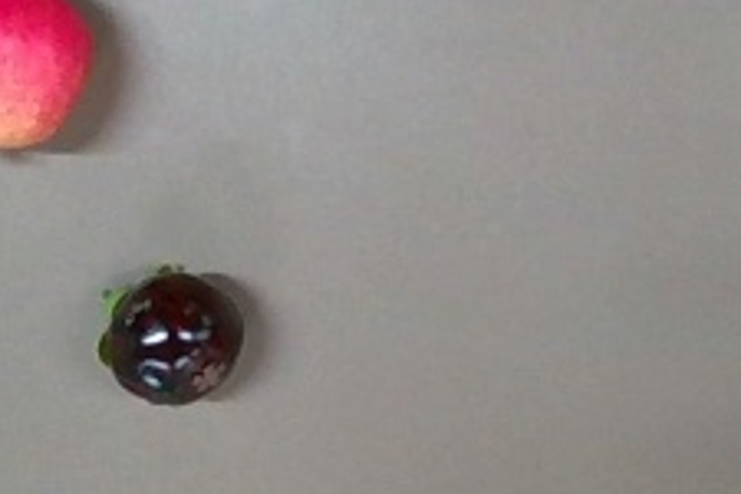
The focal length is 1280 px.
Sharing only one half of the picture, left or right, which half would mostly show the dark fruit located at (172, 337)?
left
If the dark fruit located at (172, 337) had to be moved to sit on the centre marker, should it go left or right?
right
